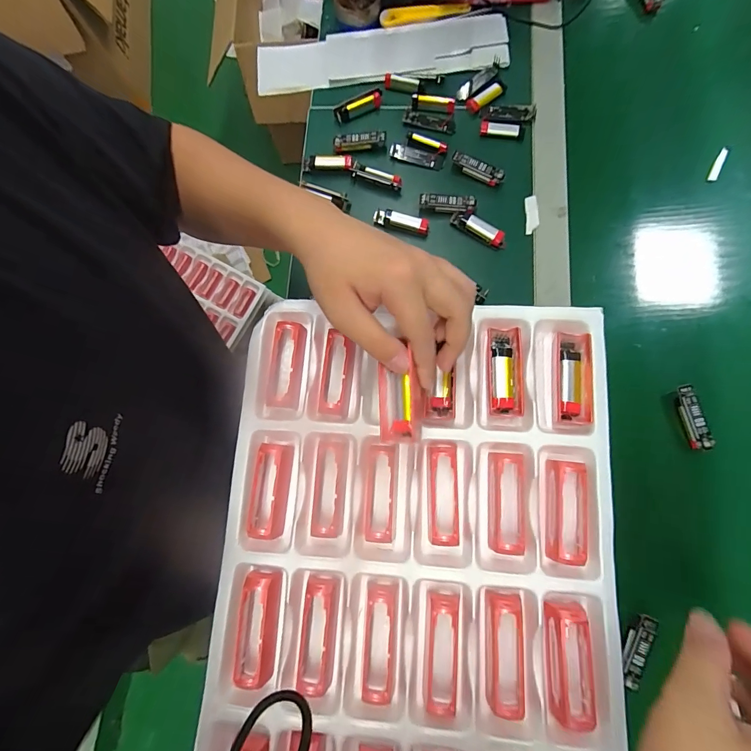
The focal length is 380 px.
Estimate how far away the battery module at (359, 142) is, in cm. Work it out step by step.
Opposite edges: (332, 145), (386, 140)
True size across the view: about 6.8 cm
Size in pixels = sqrt((386 - 332)^2 + (145 - 140)^2) = 54 px
Distance = focal length * true size / size in pixels = 380 * 6.8 / 54 = 47.9 cm
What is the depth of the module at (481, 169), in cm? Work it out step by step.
Opposite edges: (452, 157), (503, 181)
True size across the view: about 7.0 cm
Size in pixels = sqrt((503 - 452)^2 + (181 - 157)^2) = 56 px
Distance = focal length * true size / size in pixels = 380 * 7.0 / 56 = 47.5 cm
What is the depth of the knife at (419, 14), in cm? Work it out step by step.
Opposite edges: (379, 19), (470, 5)
True size across the view: about 12.6 cm
Size in pixels = sqrt((470 - 379)^2 + (19 - 5)^2) = 92 px
Distance = focal length * true size / size in pixels = 380 * 12.6 / 92 = 52.0 cm
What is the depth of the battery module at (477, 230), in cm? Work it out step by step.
Opposite edges: (453, 214), (504, 244)
True size across the view: about 7.1 cm
Size in pixels = sqrt((504 - 453)^2 + (244 - 214)^2) = 59 px
Distance = focal length * true size / size in pixels = 380 * 7.1 / 59 = 45.7 cm
